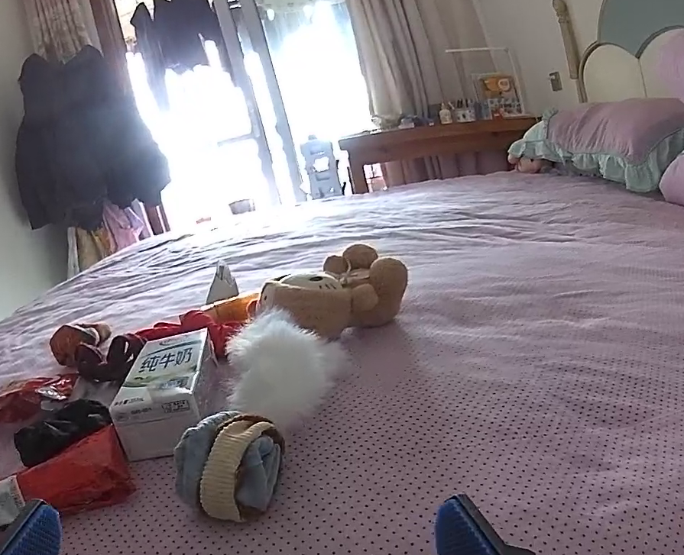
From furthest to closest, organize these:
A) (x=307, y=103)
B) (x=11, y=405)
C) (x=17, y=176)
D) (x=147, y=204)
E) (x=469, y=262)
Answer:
(x=307, y=103) > (x=147, y=204) > (x=17, y=176) > (x=469, y=262) > (x=11, y=405)

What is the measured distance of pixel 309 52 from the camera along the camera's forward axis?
2.69m

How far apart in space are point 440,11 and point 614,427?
275.8cm

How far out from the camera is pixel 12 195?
1.87 metres

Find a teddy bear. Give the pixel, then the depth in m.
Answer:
[344, 296], 0.356 m

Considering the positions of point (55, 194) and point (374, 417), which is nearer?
point (374, 417)

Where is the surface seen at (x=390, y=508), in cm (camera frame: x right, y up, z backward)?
(2.4, -9.9, -18.8)

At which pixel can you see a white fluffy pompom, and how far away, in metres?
(285, 368), 0.252 metres

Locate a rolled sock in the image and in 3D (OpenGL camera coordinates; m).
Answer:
(232, 473), at (-0.045, -0.082, -0.180)

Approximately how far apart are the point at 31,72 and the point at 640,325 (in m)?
2.58

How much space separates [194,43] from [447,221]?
2.67 metres

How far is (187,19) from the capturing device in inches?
107.69

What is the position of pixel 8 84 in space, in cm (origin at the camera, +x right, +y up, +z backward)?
(-167.3, 115.6, -190.0)

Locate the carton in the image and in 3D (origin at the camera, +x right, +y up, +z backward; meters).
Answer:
[163, 392], at (-0.100, -0.063, -0.244)

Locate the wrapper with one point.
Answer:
(65, 476)

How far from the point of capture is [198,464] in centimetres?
18.7

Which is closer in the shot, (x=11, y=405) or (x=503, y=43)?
(x=11, y=405)

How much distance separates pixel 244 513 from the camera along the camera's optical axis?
0.19 metres

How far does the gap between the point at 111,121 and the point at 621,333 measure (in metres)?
2.47

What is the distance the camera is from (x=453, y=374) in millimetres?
297

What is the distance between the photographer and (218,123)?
283.6cm

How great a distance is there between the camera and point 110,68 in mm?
2237
